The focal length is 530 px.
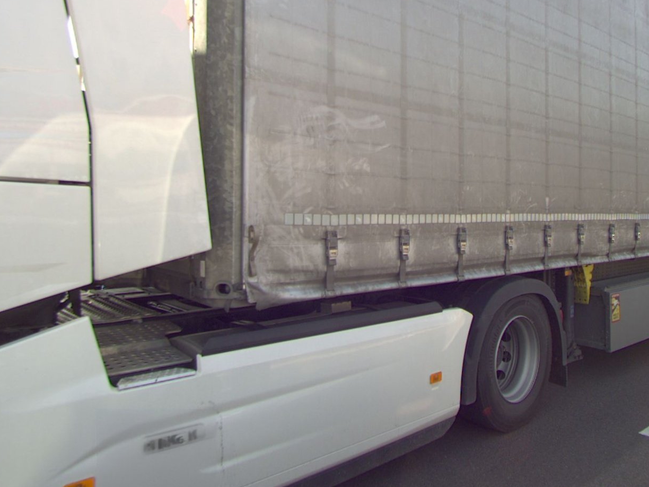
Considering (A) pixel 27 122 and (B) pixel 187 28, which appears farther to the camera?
(B) pixel 187 28

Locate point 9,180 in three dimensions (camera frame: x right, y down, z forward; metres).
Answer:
(-1.03, -0.20, 1.74)

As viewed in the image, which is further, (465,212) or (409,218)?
(465,212)

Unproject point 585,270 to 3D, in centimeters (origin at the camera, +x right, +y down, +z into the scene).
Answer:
(236, 23, 474)

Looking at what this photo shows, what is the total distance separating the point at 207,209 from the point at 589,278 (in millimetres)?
4674

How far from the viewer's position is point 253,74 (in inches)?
88.9

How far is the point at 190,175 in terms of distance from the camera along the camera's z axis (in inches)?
82.9

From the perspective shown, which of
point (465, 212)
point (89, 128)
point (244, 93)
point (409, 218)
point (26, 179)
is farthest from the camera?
point (465, 212)

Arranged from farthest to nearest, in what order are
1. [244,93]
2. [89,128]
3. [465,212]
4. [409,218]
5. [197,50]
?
1. [465,212]
2. [409,218]
3. [244,93]
4. [197,50]
5. [89,128]

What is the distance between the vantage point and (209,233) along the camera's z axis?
6.97 feet

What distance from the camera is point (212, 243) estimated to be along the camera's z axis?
229cm

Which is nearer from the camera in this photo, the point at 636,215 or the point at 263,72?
the point at 263,72

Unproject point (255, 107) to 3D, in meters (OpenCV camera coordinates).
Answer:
(-0.30, -0.57, 2.29)

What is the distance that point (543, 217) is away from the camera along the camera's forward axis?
147 inches

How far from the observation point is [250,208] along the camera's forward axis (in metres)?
2.28

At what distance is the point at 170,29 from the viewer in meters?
2.01

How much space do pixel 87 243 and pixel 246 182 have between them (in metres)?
0.68

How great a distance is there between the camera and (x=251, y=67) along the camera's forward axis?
2246 mm

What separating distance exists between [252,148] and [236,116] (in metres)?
0.15

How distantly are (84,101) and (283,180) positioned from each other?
87 cm

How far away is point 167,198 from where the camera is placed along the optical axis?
2060 mm

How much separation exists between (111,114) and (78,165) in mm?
219

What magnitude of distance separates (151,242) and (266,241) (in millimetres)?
507
